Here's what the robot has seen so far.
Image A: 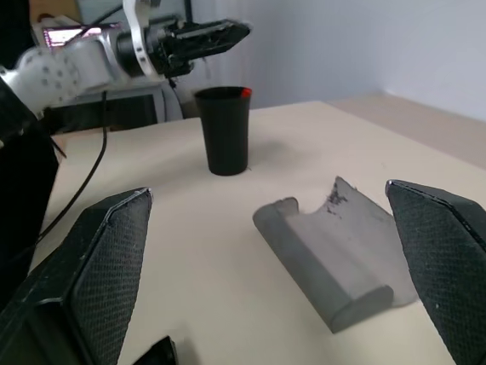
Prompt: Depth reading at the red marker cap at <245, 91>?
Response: Depth: 43.7 cm.

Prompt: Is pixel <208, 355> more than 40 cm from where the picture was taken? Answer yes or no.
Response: No

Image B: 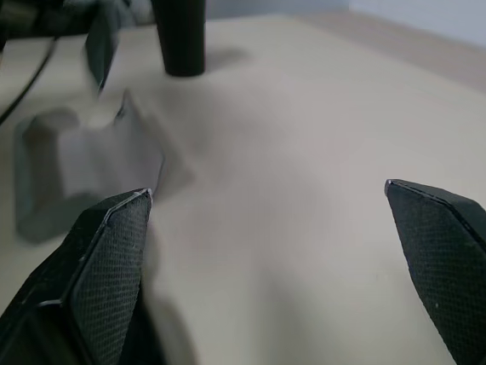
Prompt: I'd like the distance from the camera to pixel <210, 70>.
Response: I'd estimate 43.7 cm.

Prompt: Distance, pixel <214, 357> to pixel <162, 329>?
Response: My estimate is 3.0 cm.

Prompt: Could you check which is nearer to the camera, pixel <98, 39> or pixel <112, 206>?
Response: Pixel <112, 206> is nearer the lens.

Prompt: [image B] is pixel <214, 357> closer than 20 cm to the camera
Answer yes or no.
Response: Yes

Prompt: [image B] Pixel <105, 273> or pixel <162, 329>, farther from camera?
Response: Pixel <162, 329> is further away.

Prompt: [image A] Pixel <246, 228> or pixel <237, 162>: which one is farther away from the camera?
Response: Pixel <237, 162> is further away.

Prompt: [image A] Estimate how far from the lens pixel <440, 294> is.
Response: Somewhere near 7.6 cm.

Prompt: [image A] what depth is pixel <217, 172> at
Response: Roughly 45.2 cm from the viewpoint.

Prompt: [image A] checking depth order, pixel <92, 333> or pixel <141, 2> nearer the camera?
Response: pixel <92, 333>

